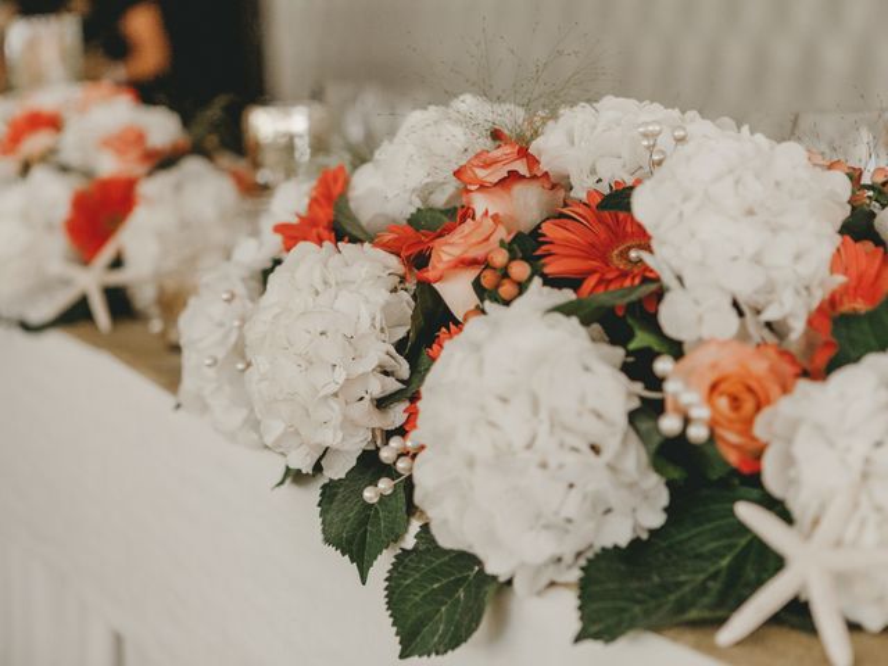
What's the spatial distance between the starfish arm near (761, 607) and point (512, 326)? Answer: Just about 19 cm.
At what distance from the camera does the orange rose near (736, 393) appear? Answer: About 80 cm from the camera.
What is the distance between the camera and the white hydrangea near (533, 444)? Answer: Roughly 79 cm.
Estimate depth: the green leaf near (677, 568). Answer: 81 cm or so.
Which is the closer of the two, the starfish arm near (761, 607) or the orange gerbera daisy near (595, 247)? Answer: It looks like the starfish arm is nearer.
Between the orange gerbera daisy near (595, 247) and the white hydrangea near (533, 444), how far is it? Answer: It's about 15 cm.
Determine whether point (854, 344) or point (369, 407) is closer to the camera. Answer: Pretty sure it's point (854, 344).
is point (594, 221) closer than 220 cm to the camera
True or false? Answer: true
